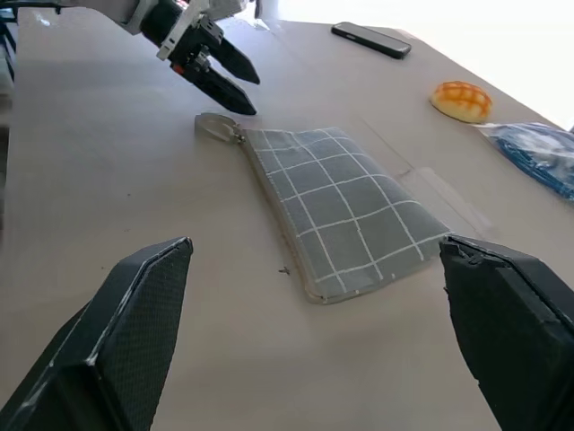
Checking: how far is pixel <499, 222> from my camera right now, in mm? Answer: 373 mm
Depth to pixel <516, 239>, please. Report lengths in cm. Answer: 35.8 cm
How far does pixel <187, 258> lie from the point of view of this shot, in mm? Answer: 99 mm
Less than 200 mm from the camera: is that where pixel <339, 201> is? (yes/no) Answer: no
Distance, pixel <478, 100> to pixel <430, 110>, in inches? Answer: 2.7 in
